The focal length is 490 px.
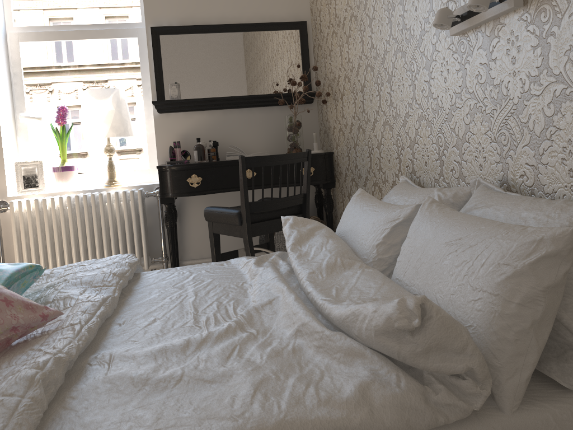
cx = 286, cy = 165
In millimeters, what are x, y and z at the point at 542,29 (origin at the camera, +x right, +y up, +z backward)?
(611, 322, -1177)

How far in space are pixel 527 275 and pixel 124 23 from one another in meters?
3.31

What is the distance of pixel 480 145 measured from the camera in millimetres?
1480

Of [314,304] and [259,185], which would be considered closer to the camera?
[314,304]

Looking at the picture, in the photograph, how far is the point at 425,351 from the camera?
2.58ft

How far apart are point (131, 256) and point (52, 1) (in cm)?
247

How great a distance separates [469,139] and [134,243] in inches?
96.5

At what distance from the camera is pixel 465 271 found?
3.15 ft

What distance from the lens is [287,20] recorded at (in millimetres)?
3430

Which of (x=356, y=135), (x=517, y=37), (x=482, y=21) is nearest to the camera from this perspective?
(x=517, y=37)

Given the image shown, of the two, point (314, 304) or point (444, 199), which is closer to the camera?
point (314, 304)

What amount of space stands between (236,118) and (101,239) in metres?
1.19

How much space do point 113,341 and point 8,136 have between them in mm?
2635

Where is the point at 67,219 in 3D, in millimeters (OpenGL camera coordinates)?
(-1398, -348, -3151)

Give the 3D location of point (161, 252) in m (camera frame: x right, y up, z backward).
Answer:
(-0.85, -0.59, -3.34)

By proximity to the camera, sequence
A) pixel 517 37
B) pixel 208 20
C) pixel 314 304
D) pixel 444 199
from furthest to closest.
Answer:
pixel 208 20 > pixel 444 199 > pixel 517 37 > pixel 314 304

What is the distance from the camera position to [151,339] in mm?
1113

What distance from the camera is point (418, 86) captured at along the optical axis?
187cm

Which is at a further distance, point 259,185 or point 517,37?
point 259,185

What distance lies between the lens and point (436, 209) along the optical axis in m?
1.23

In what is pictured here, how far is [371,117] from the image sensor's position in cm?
241

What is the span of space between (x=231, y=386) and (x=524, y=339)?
0.50m

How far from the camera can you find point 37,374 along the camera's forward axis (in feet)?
2.71
